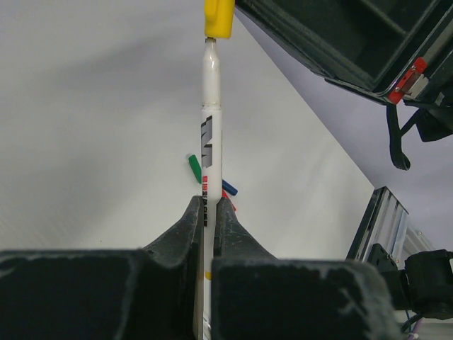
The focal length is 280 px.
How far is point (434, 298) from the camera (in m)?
0.386
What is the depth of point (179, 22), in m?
0.528
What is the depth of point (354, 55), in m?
0.119
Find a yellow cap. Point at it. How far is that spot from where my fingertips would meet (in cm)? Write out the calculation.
Where the fingertips would meet: pixel (228, 206), depth ~ 14.9 cm
Yellow cap: pixel (219, 10), depth ~ 10.4 cm
Forward = object depth - fingertip depth = 10.4 - 14.9 = -4.5 cm
Right of the fingertips ~ -0.3 cm
Down from the fingertips ~ -7.9 cm
Straight-line distance = sqrt(forward**2 + right**2 + down**2) = sqrt((-4.5)**2 + (-0.3)**2 + (-7.9)**2) = 9.1 cm
